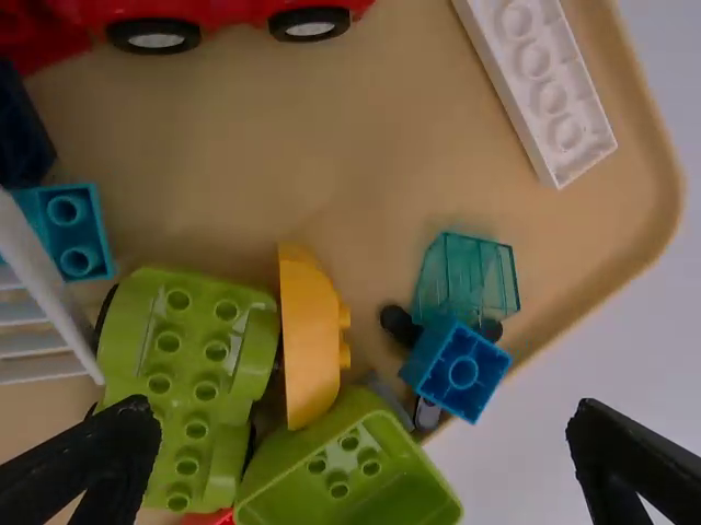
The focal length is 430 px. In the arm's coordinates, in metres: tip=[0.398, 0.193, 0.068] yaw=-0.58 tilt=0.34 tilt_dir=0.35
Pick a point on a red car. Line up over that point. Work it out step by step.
Red car: at (139, 26)
Where the gripper would land: (327, 334)
Offset right in the image ≈ -0.053 m
Offset up in the image ≈ 0.098 m
Image right, in the arm's axes = (cos(yaw), sin(yaw)) = (cos(-0.58), sin(-0.58)) = (0.836, -0.548)
Image up, in the arm's axes = (-sin(yaw), cos(yaw)) = (0.548, 0.836)
Move = offset right × image right + offset up × image up = -0.053 × (0.836, -0.548) + 0.098 × (0.548, 0.836) = (0.009, 0.111) m
New position = tip + move = (0.398, 0.193) + (0.009, 0.111) = (0.407, 0.304) m
Length of the move = √(0.009² + 0.111²) = 0.111 m
Lined up before moving (within 0.02 m)? 0.111 ≥ 0.02, so no
